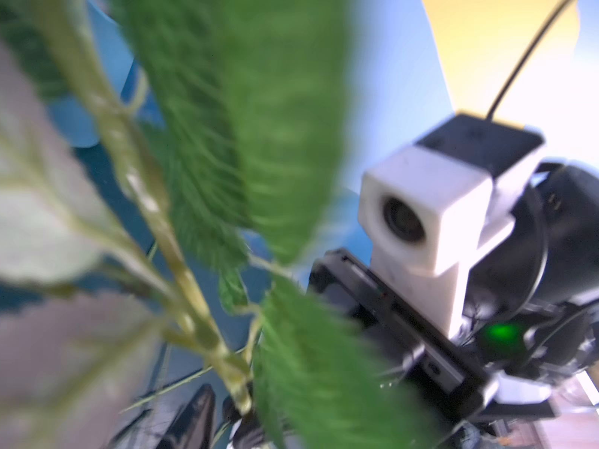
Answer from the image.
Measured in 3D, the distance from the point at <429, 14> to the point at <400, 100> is 0.109 m.
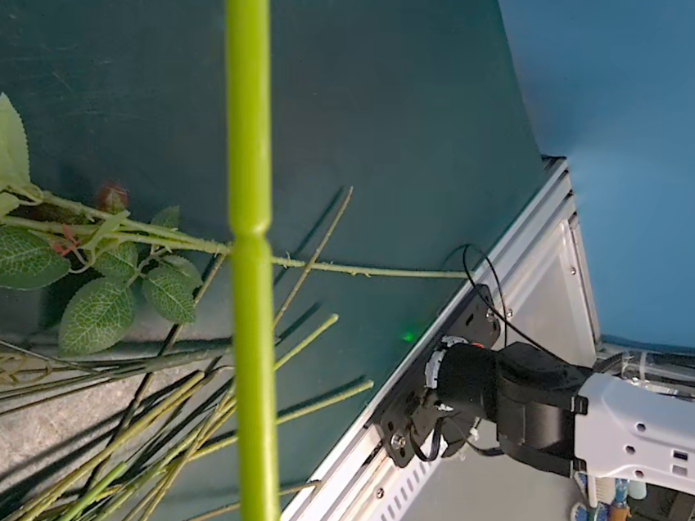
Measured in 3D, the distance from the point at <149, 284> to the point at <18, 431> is 0.108 m.
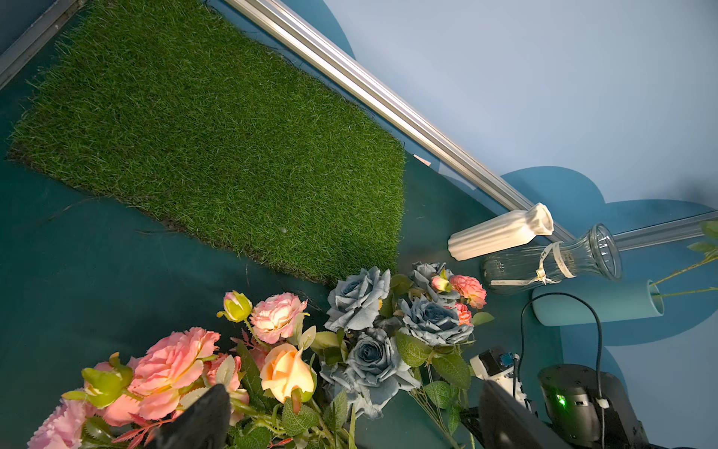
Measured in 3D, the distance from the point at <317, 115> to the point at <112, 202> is 0.297 m.
